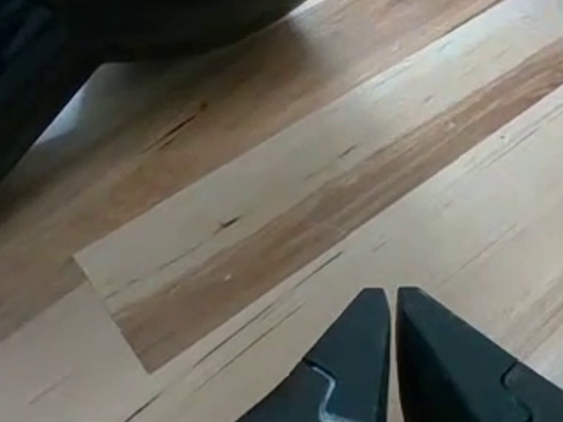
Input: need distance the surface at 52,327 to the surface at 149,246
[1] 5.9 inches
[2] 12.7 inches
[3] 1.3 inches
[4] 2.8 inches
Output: [3]
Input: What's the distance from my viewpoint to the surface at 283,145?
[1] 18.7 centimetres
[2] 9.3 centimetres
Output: [1]
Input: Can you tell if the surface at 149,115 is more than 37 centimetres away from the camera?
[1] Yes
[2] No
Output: [2]
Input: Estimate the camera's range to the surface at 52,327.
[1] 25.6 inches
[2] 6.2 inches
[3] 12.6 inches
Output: [2]
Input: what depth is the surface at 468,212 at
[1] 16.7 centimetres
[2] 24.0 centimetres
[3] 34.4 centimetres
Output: [1]
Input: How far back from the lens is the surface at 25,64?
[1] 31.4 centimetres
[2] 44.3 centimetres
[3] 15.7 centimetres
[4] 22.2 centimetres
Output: [3]
